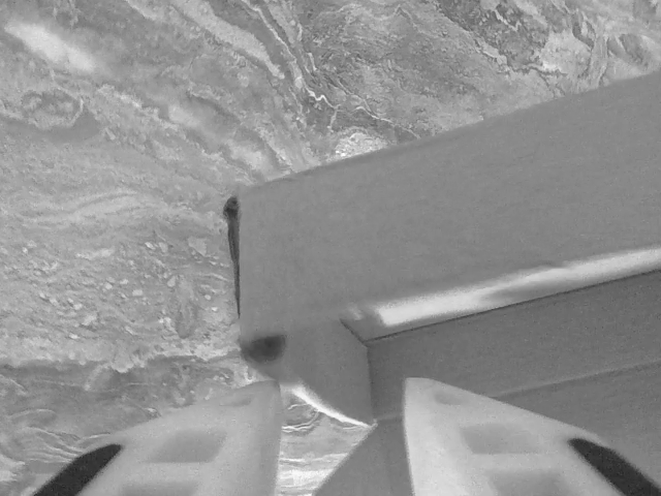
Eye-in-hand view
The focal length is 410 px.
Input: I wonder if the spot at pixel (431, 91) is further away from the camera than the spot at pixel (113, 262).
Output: yep
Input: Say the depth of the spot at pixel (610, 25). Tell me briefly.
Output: It's roughly 31.6 centimetres from the lens.
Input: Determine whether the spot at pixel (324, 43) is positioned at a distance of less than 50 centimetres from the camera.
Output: yep
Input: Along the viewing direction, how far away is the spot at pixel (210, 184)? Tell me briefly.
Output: 19.9 centimetres or so.
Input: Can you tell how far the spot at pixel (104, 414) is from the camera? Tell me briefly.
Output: Around 18.3 centimetres.
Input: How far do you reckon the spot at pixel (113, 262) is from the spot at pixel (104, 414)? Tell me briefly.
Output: They're about 7.0 centimetres apart.
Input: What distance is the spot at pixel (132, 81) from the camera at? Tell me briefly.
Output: Around 18.4 centimetres.
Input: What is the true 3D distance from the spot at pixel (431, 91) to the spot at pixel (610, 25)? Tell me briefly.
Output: roughly 18.9 centimetres
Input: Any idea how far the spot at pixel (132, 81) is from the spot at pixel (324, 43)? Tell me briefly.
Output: About 10.1 centimetres.
